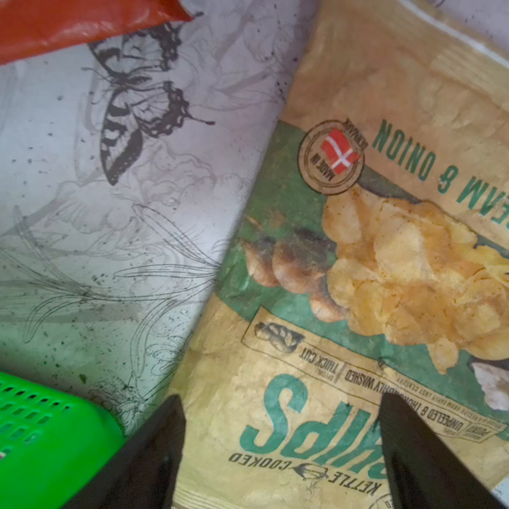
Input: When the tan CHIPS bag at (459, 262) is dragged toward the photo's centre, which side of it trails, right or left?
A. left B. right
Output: B. right
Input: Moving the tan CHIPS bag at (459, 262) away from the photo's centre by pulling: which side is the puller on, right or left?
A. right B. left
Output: A. right
